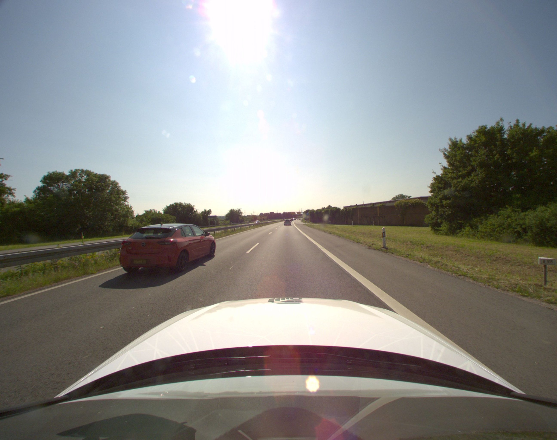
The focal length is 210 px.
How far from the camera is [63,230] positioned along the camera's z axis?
27.8 meters

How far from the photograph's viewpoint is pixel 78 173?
29.3 metres

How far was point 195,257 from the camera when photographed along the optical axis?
7164 mm

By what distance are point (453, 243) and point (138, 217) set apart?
4419cm

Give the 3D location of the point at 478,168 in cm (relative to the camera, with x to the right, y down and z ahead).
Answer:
(1902, -480, 2025)

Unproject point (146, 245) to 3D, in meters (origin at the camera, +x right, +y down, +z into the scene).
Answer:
(-3.09, 0.60, 4.74)

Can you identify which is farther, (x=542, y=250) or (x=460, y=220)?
(x=460, y=220)

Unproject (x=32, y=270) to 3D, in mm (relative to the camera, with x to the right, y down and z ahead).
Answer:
(-7049, 1427, 5873)

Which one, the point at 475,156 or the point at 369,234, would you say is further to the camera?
the point at 475,156

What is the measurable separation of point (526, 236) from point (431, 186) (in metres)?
12.1

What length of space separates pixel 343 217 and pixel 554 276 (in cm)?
5489

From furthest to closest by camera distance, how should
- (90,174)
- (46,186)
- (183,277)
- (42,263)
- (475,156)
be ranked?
(90,174)
(46,186)
(475,156)
(42,263)
(183,277)

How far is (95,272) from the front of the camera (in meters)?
4.18

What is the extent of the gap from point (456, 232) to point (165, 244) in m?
26.0

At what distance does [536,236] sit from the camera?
14610mm

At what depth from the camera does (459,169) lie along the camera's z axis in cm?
2292

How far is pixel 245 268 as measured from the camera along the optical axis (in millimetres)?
6488

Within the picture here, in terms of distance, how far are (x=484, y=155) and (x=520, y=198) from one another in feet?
16.7

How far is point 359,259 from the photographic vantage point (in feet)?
25.3

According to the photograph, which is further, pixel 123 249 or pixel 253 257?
pixel 253 257

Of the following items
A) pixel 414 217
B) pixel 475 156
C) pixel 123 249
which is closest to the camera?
pixel 123 249

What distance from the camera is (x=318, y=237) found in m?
17.4

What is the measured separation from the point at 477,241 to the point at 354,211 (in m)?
40.0
